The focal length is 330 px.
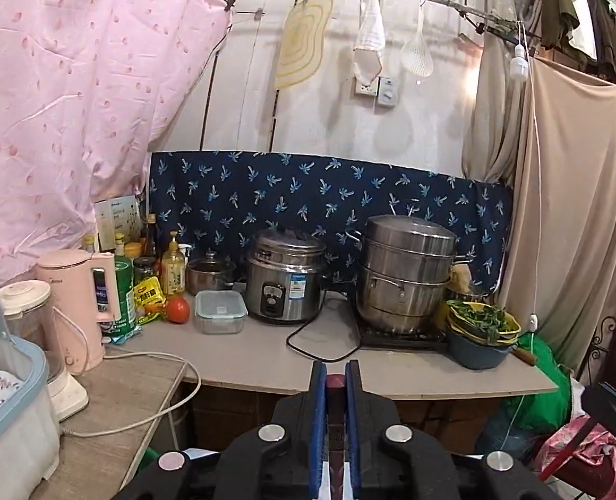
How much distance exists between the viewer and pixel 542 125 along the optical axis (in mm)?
968

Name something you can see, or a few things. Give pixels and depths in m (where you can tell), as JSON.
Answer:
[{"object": "bench", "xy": [282, 354], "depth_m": 0.824}, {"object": "stacked steamer pot", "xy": [407, 275], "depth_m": 0.865}, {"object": "dark red chopstick", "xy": [336, 471]}, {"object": "rice cooker", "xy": [284, 280], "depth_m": 0.946}]

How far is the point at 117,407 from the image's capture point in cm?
48.5

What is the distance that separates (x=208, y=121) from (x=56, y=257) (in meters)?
0.868

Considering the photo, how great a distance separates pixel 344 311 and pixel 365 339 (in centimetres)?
24.7

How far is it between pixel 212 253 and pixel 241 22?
0.981m

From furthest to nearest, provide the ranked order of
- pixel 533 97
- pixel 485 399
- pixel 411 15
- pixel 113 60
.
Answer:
pixel 411 15
pixel 533 97
pixel 485 399
pixel 113 60

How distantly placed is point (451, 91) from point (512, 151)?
1.218ft

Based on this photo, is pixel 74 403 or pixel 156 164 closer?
pixel 74 403

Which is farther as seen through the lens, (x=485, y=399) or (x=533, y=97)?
(x=533, y=97)

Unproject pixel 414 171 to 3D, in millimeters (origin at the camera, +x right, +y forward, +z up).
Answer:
(394, 1162, 302)

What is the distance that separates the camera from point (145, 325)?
2.827 feet

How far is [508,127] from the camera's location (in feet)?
3.503

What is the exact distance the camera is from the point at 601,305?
3.138 feet

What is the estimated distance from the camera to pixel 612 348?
930 mm

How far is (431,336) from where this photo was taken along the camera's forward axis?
0.918m

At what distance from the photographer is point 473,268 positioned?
1151 millimetres

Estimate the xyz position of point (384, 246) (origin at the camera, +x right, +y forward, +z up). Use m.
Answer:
(0.210, 0.887, 0.013)
